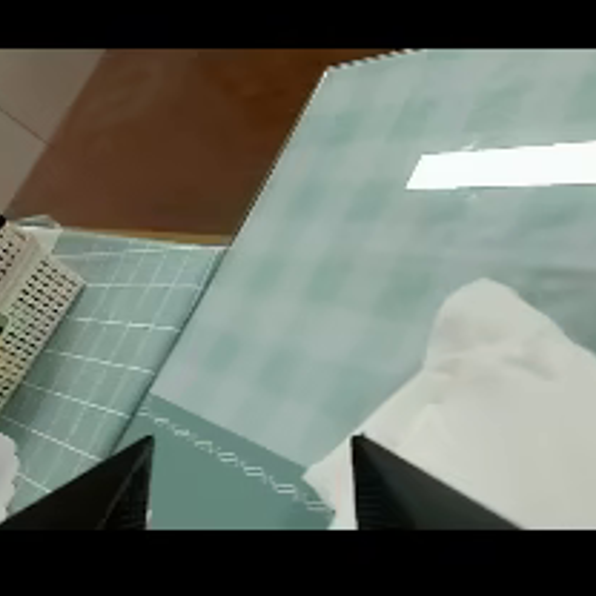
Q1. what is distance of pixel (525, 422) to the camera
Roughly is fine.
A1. 0.33 m.

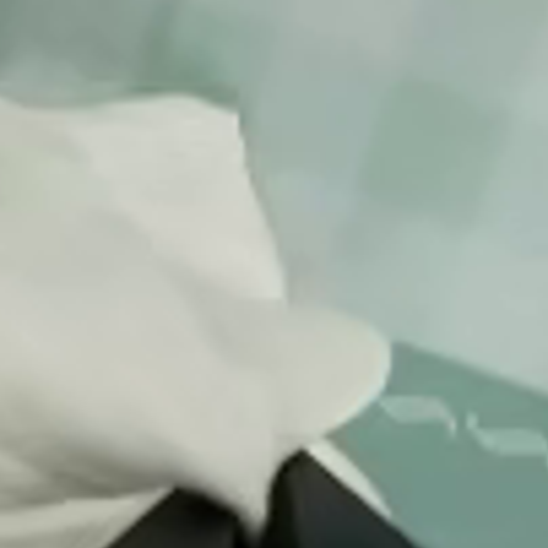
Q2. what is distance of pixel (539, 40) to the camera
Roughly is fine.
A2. 0.41 m.

